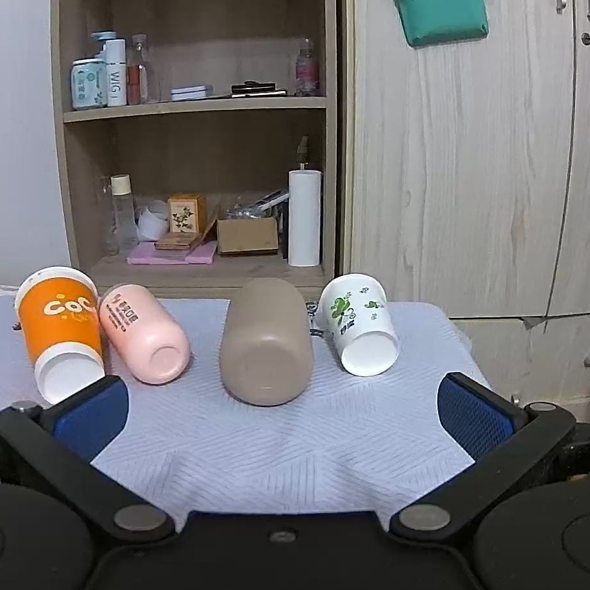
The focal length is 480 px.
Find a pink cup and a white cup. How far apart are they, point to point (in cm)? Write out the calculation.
Pink cup: at (145, 337), depth ≈ 39.4 cm
White cup: at (360, 324), depth ≈ 41.4 cm
Gap across the image ≈ 18.3 cm
Depth gap = 41.4 − 39.4 = 2.0 cm
Straight-line distance = √(gap across the image² + depth gap²) = √(18.3² + 2.0²) = 18.4 cm
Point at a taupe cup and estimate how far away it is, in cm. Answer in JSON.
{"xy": [266, 340], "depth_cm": 36.1}
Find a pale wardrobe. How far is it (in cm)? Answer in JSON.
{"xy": [514, 147], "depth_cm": 69.9}
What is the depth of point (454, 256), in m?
0.77
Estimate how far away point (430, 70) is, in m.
0.66
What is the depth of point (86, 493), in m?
0.06
